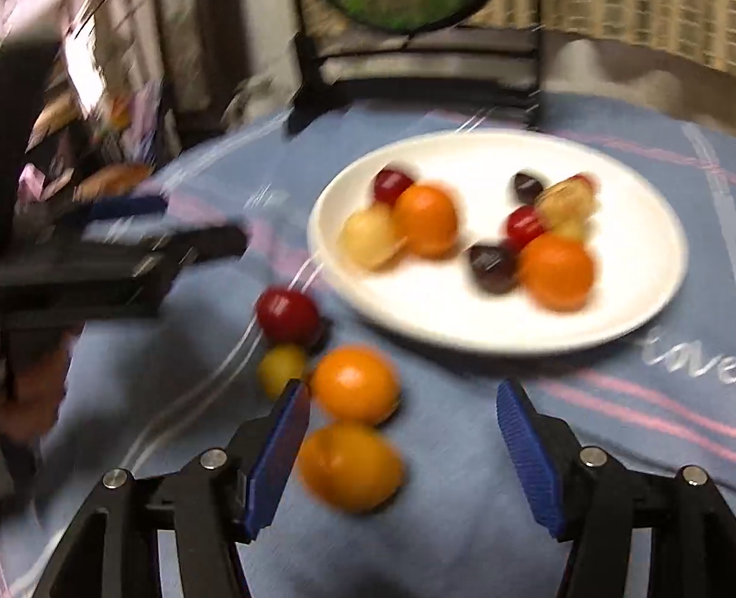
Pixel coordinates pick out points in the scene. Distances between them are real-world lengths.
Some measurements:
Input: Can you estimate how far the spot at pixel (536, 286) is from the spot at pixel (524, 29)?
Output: 964 millimeters
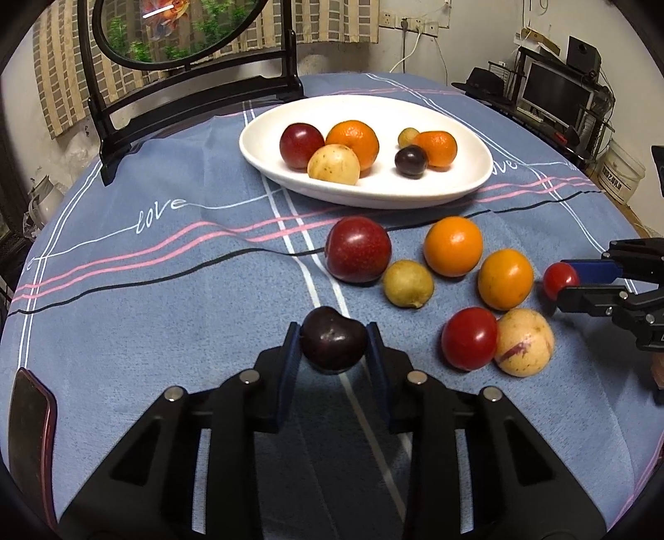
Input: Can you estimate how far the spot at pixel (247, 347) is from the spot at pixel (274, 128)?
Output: 240 millimeters
